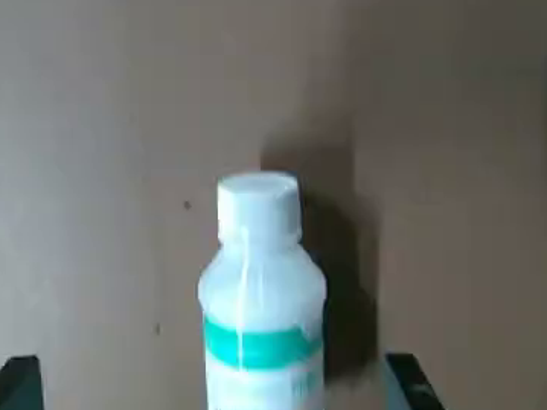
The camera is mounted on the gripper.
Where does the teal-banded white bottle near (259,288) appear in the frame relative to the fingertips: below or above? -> Above.
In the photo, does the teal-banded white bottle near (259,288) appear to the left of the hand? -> No.
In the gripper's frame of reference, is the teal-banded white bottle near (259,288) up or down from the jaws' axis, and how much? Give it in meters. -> 0.005 m up.
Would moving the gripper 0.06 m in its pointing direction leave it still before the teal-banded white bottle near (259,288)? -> No.
